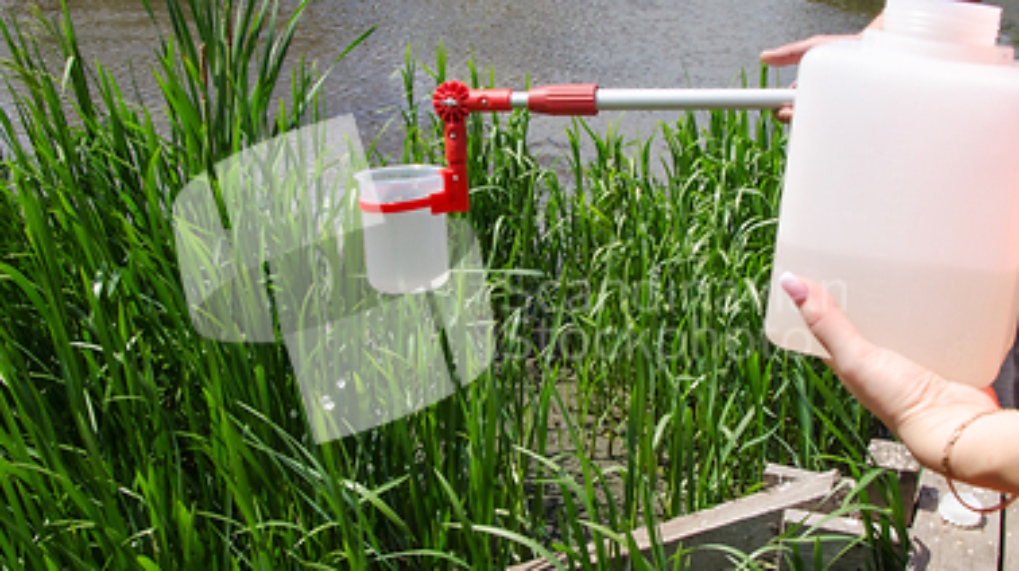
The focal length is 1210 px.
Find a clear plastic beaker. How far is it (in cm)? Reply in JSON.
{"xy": [403, 230], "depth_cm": 124.4}
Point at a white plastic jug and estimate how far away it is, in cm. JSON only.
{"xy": [917, 187], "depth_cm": 97.3}
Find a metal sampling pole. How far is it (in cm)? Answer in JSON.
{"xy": [680, 101], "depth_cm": 111.1}
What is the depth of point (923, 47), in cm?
95.9
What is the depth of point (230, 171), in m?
1.794
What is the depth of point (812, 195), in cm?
102.9
